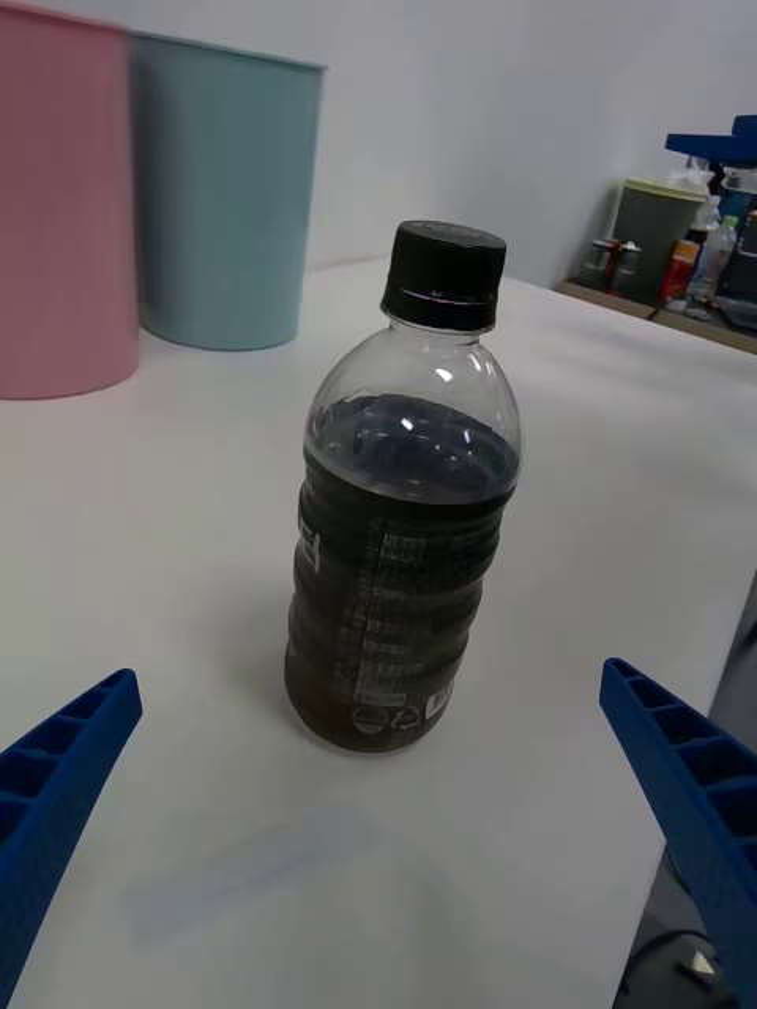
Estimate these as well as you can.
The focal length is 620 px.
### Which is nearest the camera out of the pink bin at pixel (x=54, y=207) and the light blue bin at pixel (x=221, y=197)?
The pink bin.

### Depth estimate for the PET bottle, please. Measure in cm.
~17.5 cm.

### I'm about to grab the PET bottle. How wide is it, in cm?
~6.4 cm.

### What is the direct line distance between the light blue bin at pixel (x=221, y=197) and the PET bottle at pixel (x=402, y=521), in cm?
~41.4 cm.

